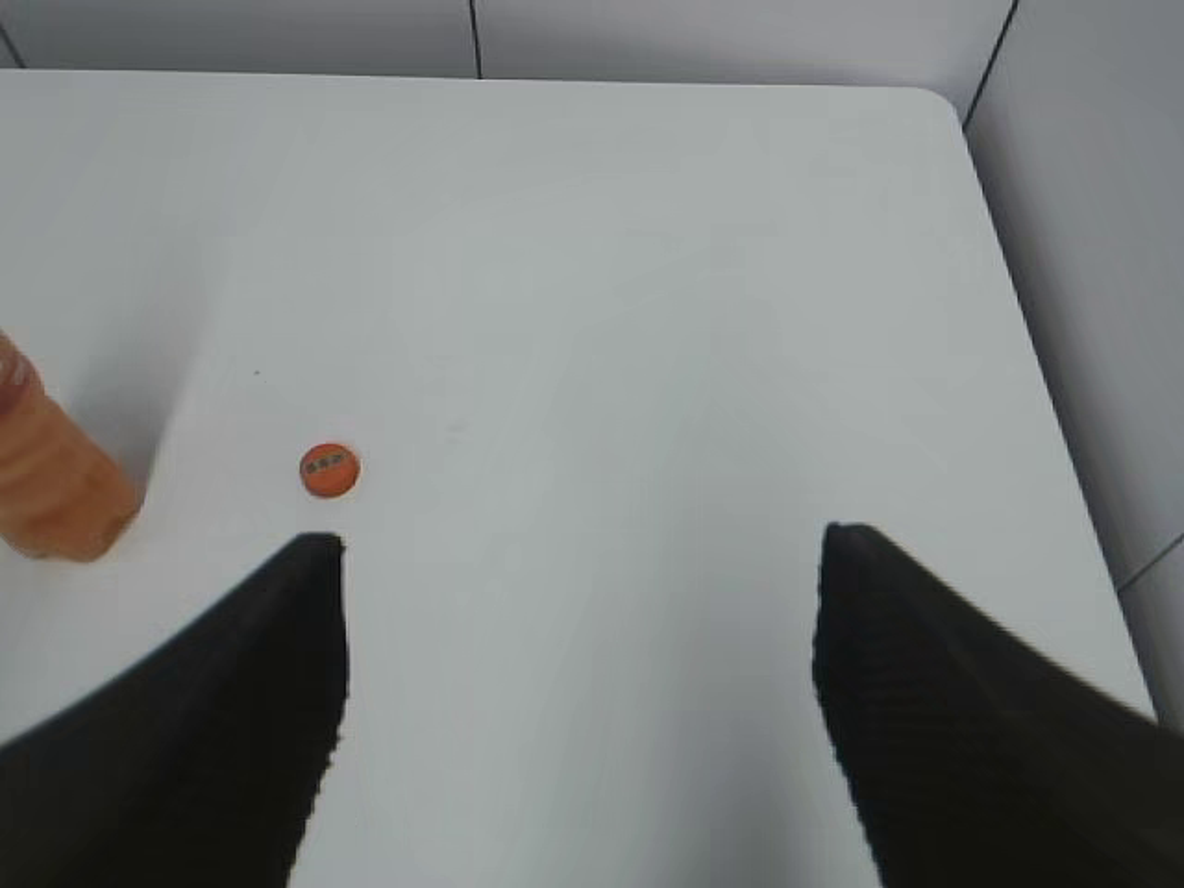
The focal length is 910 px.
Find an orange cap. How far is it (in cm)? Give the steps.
Location: (330, 470)
Edges: (309, 450), (349, 489)
Size in pixels = √((349 − 309)² + (489 − 450)²) = 56 px
Physical size ≈ 3.1 cm
Depth = focal length × physical size ÷ size in pixels = 910 × 3.1 ÷ 56 = 50.4 cm
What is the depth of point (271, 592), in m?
0.099
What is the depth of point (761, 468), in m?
0.499
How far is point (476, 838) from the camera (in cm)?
39.5
